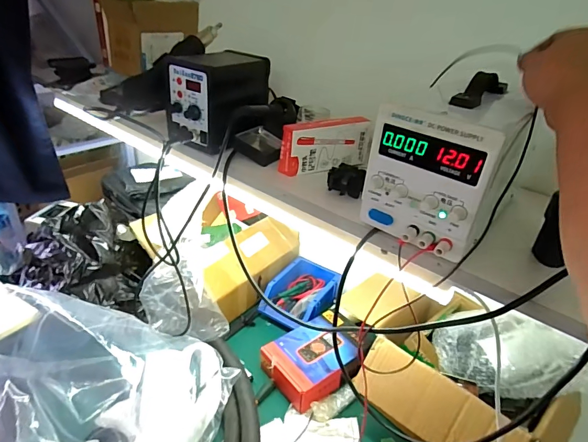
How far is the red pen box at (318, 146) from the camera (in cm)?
61.8
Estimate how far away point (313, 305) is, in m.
0.901
